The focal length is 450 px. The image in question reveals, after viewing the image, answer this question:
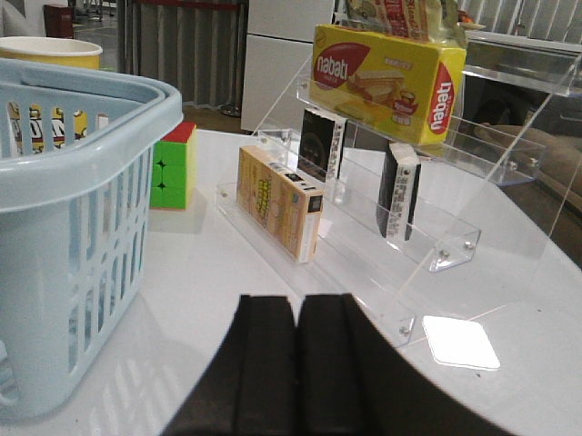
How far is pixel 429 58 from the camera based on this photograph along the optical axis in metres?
0.408

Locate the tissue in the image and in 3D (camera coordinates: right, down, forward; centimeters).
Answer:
(397, 191), at (9.5, -1.4, 38.8)

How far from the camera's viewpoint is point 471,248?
379mm

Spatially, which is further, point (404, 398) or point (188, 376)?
point (188, 376)

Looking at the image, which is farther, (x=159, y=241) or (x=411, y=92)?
(x=159, y=241)

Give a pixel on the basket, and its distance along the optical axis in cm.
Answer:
[109,108], 37.3 cm

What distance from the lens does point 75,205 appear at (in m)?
0.245

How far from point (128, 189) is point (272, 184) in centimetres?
20.7

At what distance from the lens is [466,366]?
14.86 inches

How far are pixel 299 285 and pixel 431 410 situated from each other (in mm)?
387

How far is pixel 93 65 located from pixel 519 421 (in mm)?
549

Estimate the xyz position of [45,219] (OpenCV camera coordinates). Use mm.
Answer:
(-116, 6, 216)

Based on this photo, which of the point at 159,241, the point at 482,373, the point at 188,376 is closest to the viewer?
the point at 188,376

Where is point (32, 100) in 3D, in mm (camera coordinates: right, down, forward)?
(-213, -89, 377)

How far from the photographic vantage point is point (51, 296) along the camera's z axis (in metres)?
0.244

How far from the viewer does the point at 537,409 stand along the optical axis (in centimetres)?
34.4

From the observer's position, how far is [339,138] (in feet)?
1.623

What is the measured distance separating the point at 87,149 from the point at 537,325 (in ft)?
1.424

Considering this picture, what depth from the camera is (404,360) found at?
8.4 cm
